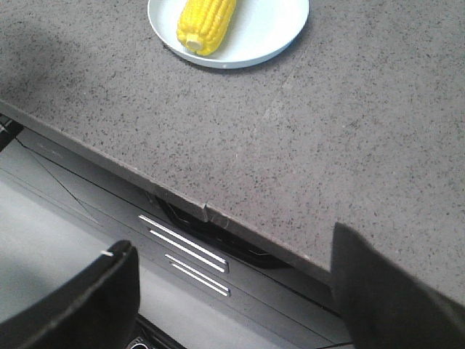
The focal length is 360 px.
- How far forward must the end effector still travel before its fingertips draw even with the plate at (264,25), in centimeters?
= 36
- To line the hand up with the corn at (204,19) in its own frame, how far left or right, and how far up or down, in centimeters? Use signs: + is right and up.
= (-3, 8)
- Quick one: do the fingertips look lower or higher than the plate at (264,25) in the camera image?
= lower
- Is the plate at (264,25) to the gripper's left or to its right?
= right
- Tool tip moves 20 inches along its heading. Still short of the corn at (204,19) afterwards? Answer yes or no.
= no
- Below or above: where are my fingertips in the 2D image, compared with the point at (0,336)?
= above
